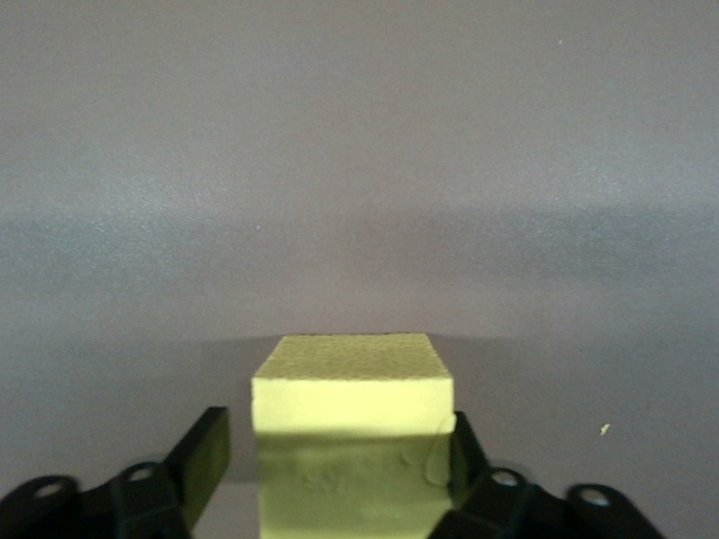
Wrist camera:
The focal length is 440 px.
In the camera on the hand, the yellow block at <351, 382> is how much up or down from the gripper center line? In millimeters, please. Format: JSON Count up as positive.
Answer: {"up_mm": 34}
The yellow block at <351, 382>, left or right of the fingertips, and how much? In millimeters, please. Format: JSON Count right as positive.
Answer: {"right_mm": 7}
